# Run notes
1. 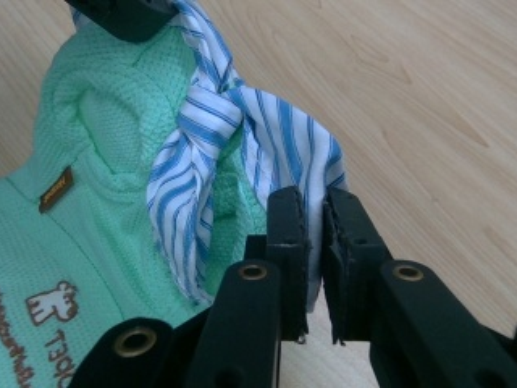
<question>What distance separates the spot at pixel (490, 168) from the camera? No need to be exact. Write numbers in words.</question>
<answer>two hundred twenty-nine millimetres</answer>
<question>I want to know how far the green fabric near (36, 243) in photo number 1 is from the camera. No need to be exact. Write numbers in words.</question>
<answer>two hundred two millimetres</answer>
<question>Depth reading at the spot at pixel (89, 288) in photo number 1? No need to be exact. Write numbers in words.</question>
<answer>one hundred eighty-five millimetres</answer>
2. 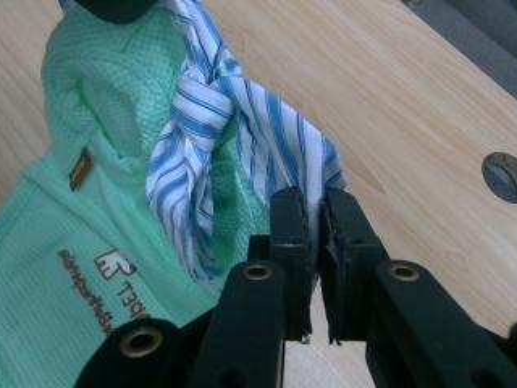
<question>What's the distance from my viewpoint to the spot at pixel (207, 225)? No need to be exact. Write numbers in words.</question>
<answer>one hundred two millimetres</answer>
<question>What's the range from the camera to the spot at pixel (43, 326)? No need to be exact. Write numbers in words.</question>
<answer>two hundred five millimetres</answer>
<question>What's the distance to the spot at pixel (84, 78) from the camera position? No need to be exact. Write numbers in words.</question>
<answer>one hundred forty-six millimetres</answer>
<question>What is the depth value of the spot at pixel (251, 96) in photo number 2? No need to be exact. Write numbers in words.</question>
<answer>ninety-two millimetres</answer>
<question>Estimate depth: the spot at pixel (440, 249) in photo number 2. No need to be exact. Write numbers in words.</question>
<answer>two hundred fifty-three millimetres</answer>
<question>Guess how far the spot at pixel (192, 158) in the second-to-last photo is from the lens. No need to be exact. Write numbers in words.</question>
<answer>one hundred one millimetres</answer>
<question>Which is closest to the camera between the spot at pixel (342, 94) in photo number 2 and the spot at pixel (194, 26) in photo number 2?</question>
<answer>the spot at pixel (194, 26) in photo number 2</answer>
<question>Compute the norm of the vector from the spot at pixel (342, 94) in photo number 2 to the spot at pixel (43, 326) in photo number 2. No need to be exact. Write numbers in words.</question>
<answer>two hundred seventy millimetres</answer>
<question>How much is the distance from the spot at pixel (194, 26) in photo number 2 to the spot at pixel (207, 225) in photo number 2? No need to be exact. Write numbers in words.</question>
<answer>sixty-eight millimetres</answer>
